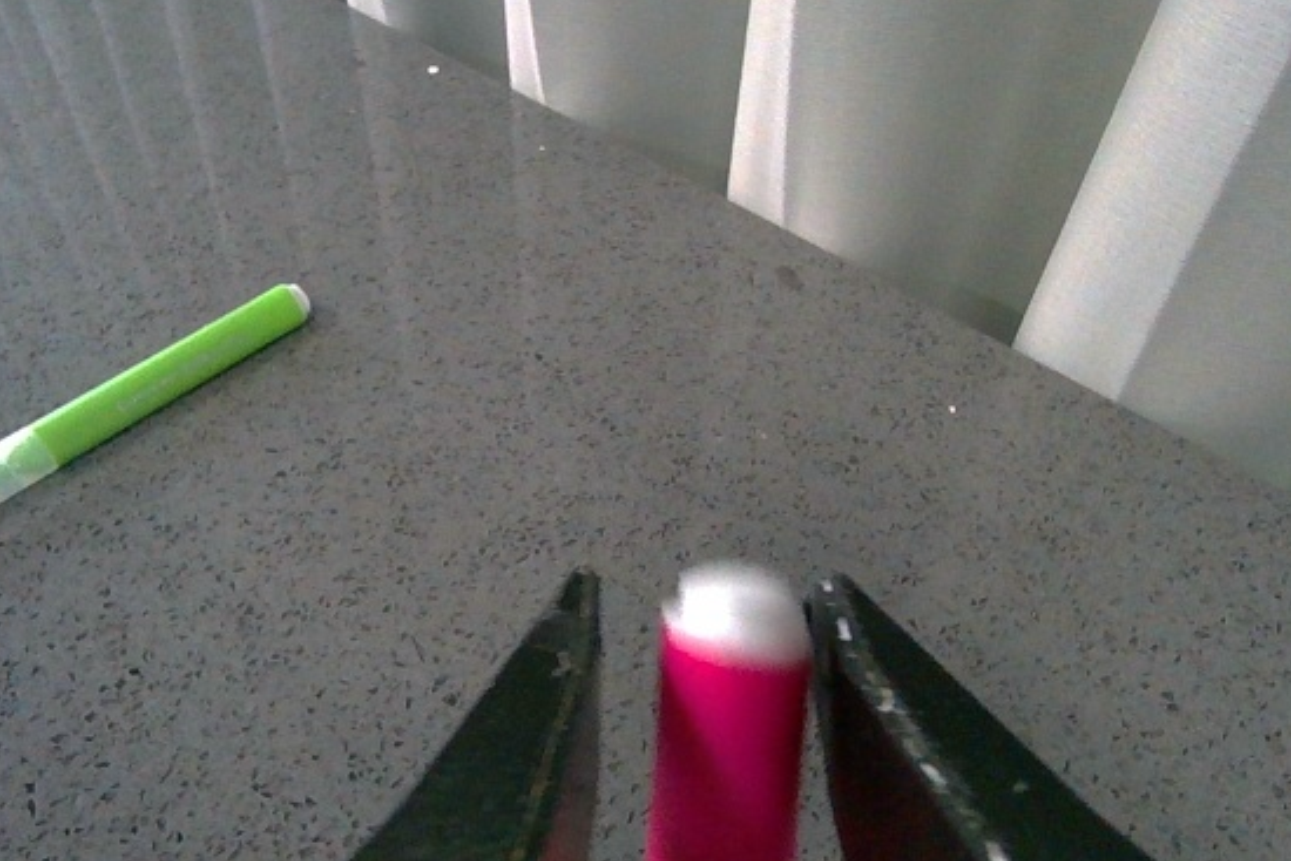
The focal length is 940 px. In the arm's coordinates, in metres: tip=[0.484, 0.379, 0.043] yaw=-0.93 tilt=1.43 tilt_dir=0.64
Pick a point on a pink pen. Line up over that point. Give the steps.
Pink pen: at (733, 702)
Going straight down, the gripper lands at: (684, 601)
Offset right in the picture ≈ 0.004 m
Offset up in the picture ≈ -0.015 m
Picture right, in the arm's axes = (cos(yaw), sin(yaw)) = (cos(-0.93), sin(-0.93)) = (0.598, -0.802)
Picture up, in the arm's axes = (-sin(yaw), cos(yaw)) = (0.802, 0.598)
Move = offset right × picture right + offset up × picture up = 0.004 × (0.598, -0.802) + (-0.015) × (0.802, 0.598) = (-0.010, -0.012) m
Goal = tip + move = (0.484, 0.379) + (-0.010, -0.012) = (0.474, 0.367) m
Length of the move = √((-0.010)² + (-0.012)²) = 0.016 m
Lined up before the move (within 0.02 m)? 0.016 < 0.02, so yes
